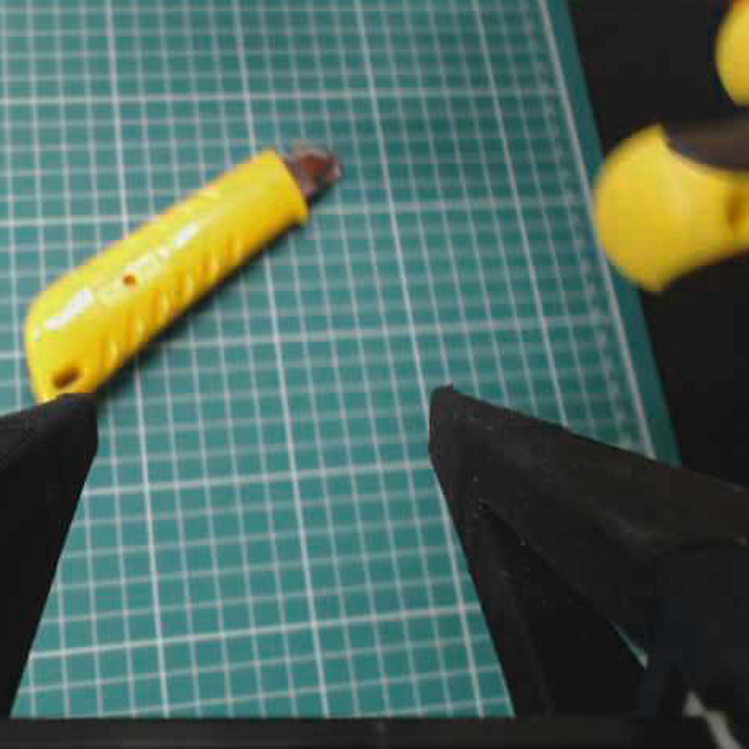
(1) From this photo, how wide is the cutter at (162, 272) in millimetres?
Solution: 31 millimeters
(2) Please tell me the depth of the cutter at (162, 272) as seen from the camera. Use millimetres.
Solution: 336 millimeters
